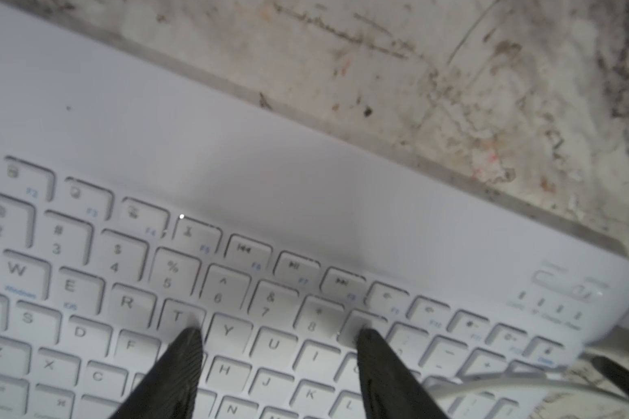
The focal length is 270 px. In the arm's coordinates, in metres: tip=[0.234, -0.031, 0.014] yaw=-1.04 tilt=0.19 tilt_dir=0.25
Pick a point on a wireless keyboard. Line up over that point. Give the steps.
Wireless keyboard: at (106, 208)
Going straight down, the gripper lands at: (276, 336)
Error right in the picture ~ -0.051 m
Error up in the picture ~ 0.045 m
Picture right, in the arm's axes = (cos(yaw), sin(yaw)) = (cos(-1.04), sin(-1.04)) = (0.506, -0.862)
Picture up, in the arm's axes = (-sin(yaw), cos(yaw)) = (0.862, 0.506)
Move = error right * picture right + error up * picture up = -0.051 * (0.506, -0.862) + 0.045 * (0.862, 0.506) = (0.013, 0.067) m
Target = tip + move = (0.234, -0.031) + (0.013, 0.067) = (0.247, 0.036) m
Distance to move = sqrt(0.013**2 + 0.067**2) = 0.068 m
Lined up before the move (within 0.02 m)? 0.068 >= 0.02, so no
